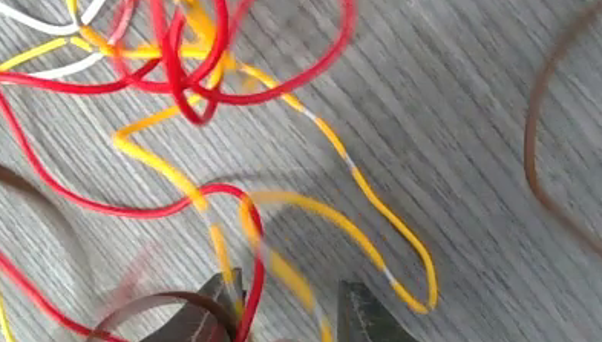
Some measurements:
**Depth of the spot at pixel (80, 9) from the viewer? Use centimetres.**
15.2 cm.

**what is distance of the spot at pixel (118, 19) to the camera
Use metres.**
0.149 m.

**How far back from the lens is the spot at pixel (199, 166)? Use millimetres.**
153 mm.

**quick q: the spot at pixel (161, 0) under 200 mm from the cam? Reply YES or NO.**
YES.

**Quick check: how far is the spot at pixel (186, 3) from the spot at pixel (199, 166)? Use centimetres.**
3.6 cm.

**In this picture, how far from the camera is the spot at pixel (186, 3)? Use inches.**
5.6 in.

